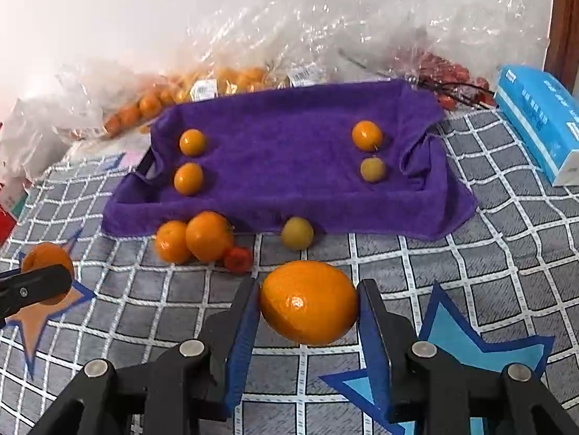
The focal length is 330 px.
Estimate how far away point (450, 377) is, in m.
0.065
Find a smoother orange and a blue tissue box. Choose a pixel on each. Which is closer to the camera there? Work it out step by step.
Smoother orange: pixel (310, 305), depth ≈ 10.3 cm
Blue tissue box: pixel (554, 126), depth ≈ 25.2 cm
Depths: 10.3 < 25.2
Answer: smoother orange
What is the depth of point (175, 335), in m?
0.234
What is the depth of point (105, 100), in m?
0.401
